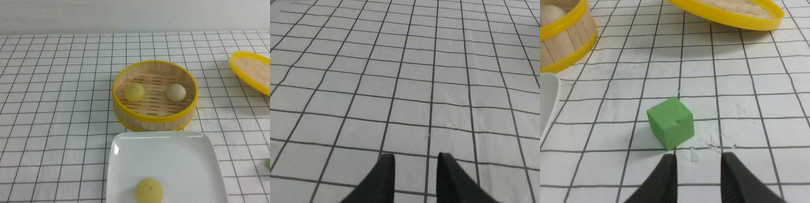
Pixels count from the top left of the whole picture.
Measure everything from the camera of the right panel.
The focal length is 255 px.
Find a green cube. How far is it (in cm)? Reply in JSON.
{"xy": [670, 122], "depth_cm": 24.7}
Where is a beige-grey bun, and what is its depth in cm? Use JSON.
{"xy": [548, 16], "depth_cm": 39.0}
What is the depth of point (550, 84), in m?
0.328
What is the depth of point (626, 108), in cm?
31.8
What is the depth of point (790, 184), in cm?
23.2
